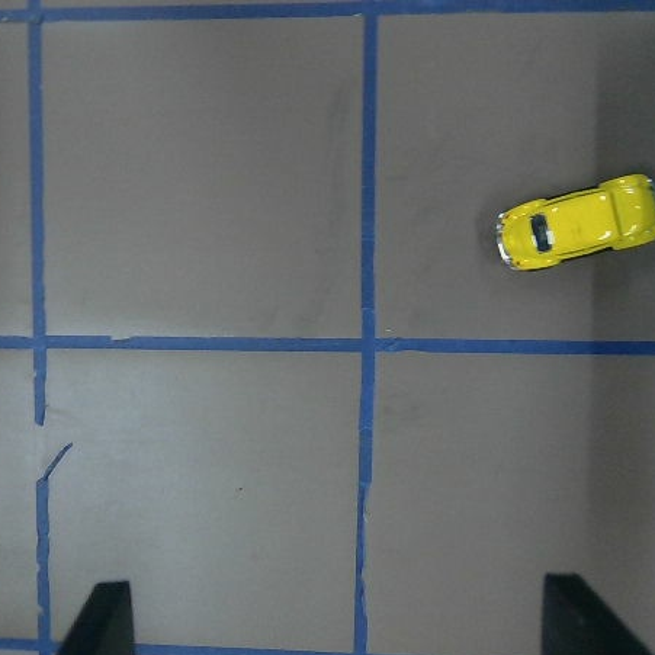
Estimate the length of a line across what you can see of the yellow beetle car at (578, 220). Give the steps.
Physical span ≈ 4.1 cm
Edge pixels: (572, 193), (586, 253)
Span in pixels = √((586 - 572)² + (253 - 193)²) = 62 px
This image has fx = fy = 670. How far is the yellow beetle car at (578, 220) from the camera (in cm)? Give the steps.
Depth = focal length × physical span / span in pixels = 670 × 4.1 / 62 = 44.3 cm
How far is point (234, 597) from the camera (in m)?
0.52
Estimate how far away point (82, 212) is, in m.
0.50
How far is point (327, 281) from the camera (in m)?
0.49
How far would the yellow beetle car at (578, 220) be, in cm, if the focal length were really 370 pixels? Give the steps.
Depth = focal length × physical span / span in pixels = 370 × 4.1 / 62 = 24.5 cm
